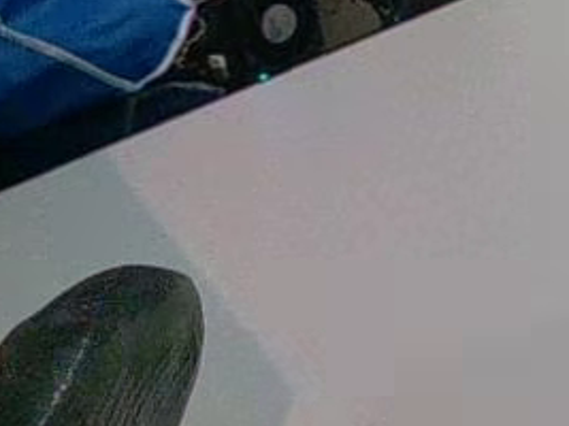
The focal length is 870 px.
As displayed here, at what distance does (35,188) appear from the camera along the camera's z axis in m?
0.630

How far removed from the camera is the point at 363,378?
34.4 cm

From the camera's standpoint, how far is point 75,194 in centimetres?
59.8

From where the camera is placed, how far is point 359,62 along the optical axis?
0.666 meters

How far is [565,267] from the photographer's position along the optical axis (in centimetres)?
36.2

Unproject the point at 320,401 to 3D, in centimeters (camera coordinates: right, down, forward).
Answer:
(1.5, 7.4, 34.0)

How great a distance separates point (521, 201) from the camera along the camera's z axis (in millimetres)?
418

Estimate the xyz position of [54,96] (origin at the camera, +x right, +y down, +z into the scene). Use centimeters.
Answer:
(-18.8, -9.6, 75.5)

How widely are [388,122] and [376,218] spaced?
0.118 metres

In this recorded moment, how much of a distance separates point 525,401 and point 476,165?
188 millimetres

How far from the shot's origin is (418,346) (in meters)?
0.349

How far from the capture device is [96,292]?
8.8cm

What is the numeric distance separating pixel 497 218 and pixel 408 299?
68 millimetres

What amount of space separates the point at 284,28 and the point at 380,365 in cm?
74.6

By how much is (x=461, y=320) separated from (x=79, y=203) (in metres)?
0.312

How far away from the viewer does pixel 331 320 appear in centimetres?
38.3

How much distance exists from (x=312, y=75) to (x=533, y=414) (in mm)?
421

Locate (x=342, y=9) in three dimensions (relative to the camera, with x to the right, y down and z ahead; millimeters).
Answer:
(69, -237, 1014)
